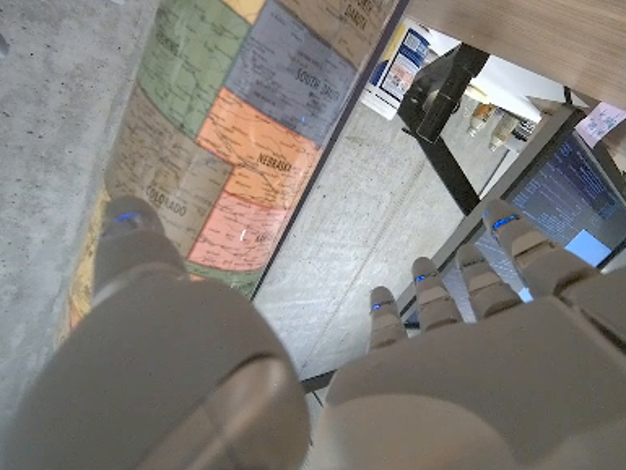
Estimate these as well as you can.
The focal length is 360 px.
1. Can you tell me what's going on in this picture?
A grey robotic hand is seen close up at the bottom of a tilted view, with a colourful map of US states, a grey concrete-like surface and a lit screen beyond it.
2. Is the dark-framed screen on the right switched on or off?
It is switched on, with text showing on it.
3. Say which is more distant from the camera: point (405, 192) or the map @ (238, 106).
point (405, 192)
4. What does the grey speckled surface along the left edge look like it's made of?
Concrete
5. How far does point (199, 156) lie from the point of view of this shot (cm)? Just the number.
19.7
